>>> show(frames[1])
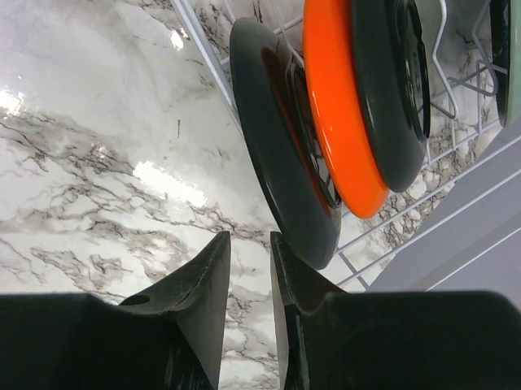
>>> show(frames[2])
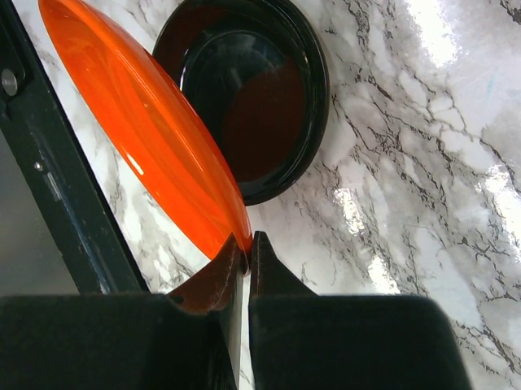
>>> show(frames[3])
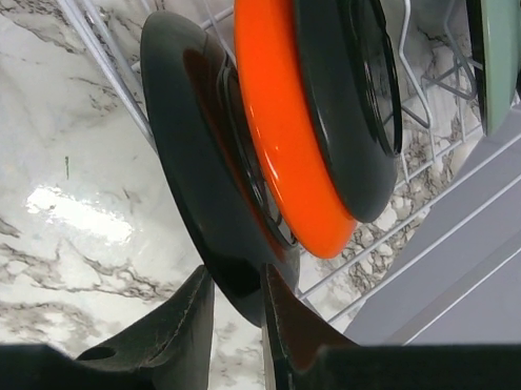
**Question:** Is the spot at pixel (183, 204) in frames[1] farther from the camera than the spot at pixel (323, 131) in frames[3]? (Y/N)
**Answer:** Y

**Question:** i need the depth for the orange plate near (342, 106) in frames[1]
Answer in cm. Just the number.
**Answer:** 14.9

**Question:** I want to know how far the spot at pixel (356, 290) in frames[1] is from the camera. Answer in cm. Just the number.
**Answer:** 38.6

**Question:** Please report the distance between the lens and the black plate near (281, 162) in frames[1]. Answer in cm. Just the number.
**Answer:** 13.4

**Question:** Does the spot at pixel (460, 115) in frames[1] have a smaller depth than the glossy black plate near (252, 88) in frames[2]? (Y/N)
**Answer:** N

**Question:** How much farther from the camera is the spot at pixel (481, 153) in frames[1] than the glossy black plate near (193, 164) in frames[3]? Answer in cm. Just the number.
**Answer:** 21.5

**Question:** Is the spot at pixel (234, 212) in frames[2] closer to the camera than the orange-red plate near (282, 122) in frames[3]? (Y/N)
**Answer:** Y

